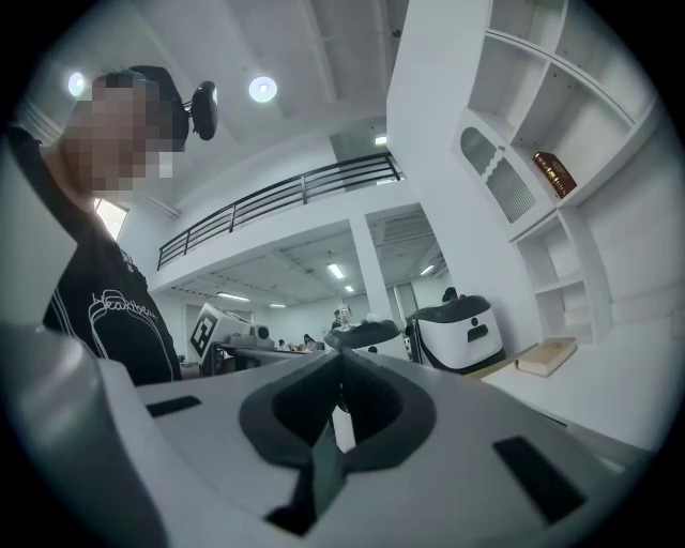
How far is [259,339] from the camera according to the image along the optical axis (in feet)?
0.649

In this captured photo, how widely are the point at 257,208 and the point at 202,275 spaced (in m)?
1.885

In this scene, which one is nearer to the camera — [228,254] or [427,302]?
[228,254]

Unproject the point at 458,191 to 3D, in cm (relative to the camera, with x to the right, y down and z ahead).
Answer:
(96.8, -69.6, 110.5)

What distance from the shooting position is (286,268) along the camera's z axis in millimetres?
3314

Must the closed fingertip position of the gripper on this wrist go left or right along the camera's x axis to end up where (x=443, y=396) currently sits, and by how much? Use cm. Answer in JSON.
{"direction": "right", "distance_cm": 4.8}

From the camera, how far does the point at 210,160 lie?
100.94 inches

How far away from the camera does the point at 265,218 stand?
2.156m

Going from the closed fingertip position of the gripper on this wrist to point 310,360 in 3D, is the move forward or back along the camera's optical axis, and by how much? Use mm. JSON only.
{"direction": "back", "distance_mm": 18}

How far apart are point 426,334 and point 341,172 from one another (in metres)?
2.587

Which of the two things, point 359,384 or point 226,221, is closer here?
point 359,384

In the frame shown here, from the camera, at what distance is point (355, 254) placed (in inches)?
133.38

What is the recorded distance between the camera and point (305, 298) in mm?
5292

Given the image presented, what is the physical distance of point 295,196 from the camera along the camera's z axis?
2.430 metres

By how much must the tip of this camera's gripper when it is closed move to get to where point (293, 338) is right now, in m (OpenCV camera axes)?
(-1.683, 2.171, 5.106)

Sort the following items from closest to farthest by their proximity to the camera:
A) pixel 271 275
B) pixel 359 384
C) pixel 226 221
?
pixel 359 384, pixel 226 221, pixel 271 275

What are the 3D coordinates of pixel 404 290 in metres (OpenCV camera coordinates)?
(2.151, 0.591, 5.513)

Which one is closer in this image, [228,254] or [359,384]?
[359,384]

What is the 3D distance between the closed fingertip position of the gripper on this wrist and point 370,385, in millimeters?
38

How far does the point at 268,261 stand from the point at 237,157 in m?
2.521

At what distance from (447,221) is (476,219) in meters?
0.413

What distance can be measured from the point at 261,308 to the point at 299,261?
11.639 feet

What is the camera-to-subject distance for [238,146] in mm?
2574

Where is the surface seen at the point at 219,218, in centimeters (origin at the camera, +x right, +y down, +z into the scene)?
(-235.1, -105.2, 257.6)

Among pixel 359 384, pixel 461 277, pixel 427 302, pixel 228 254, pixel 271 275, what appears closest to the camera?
pixel 359 384

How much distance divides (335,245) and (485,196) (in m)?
2.496

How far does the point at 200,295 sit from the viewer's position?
3.704 m
